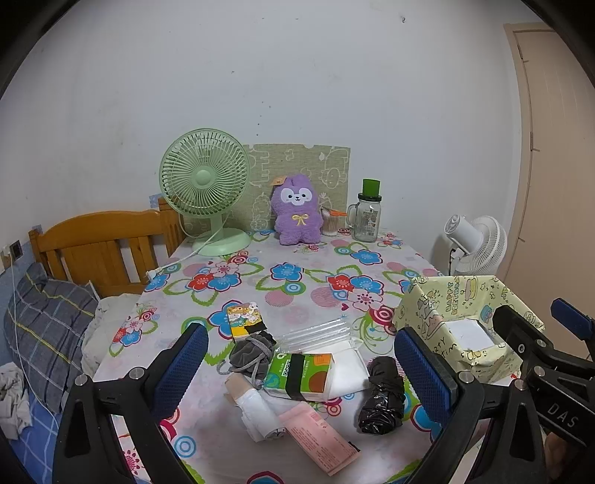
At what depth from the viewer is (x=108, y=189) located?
1.949 ft

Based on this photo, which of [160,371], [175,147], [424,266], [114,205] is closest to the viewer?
[160,371]

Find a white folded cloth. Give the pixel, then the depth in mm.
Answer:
[350, 369], 255 mm

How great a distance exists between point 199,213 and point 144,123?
43.9 centimetres

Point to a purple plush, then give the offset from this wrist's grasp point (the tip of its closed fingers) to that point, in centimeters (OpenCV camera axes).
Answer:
[296,210], offset (-0.9, -17.5, 51.1)

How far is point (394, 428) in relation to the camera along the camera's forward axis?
0.183 metres

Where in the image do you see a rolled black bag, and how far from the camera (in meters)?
(382, 398), 0.204 meters

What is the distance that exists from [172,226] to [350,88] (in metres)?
0.754

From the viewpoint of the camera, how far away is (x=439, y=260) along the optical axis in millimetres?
952

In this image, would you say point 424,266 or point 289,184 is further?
point 289,184

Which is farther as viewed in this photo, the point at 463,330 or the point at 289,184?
the point at 289,184

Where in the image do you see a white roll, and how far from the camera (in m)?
(260, 413), 0.206 m

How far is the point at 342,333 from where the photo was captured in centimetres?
30.6

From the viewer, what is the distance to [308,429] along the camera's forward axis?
196 mm

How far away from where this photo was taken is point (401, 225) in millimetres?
846

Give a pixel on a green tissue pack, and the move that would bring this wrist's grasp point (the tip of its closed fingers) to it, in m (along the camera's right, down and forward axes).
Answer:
[299,376], offset (0.000, 0.095, 0.103)

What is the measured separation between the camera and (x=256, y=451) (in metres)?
0.175

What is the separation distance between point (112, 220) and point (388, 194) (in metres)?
1.029

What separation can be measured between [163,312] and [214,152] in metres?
0.354

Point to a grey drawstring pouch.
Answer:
(249,354)

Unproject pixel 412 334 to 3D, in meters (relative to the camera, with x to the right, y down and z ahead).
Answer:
(0.054, 0.036, 0.097)

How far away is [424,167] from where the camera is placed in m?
0.751

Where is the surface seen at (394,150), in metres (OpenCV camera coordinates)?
(0.339, -0.395, 0.712)
